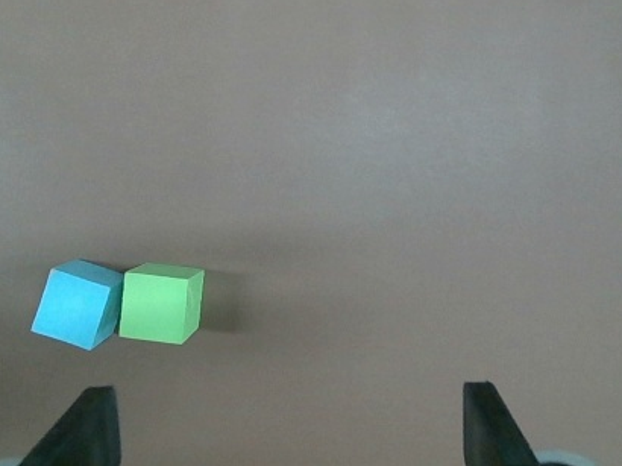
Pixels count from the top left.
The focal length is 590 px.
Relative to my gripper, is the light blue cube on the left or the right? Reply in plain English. Left, I think.
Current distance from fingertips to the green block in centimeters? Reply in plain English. 39.9 centimetres in a straight line.
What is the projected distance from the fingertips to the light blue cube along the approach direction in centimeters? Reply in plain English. Close to 36.4 centimetres.
